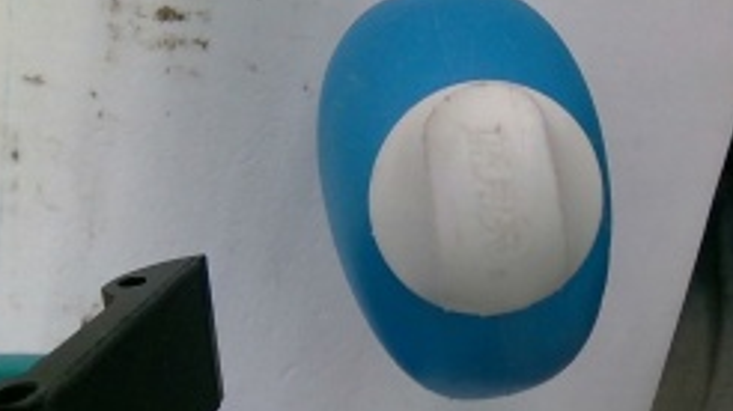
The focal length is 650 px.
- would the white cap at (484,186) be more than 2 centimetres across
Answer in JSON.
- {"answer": true}
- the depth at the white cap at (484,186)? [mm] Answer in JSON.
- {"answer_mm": 80}
